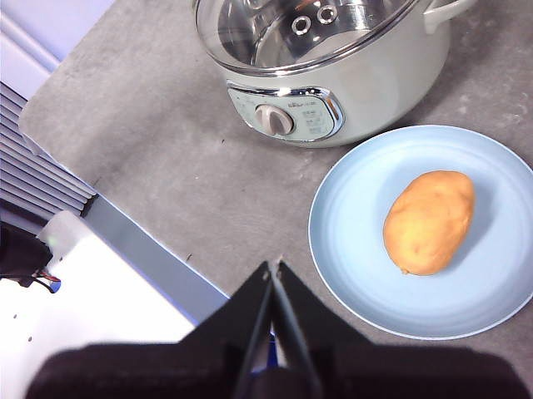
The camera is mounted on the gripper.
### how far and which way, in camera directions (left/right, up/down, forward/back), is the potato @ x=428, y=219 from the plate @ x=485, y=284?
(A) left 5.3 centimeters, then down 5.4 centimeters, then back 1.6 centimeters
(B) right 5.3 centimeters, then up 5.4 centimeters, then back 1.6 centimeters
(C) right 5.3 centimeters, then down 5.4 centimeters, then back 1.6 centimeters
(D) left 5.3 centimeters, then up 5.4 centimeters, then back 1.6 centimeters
D

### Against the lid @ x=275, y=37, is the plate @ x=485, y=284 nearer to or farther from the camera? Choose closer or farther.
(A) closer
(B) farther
A

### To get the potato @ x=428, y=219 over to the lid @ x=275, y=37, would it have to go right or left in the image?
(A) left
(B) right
A

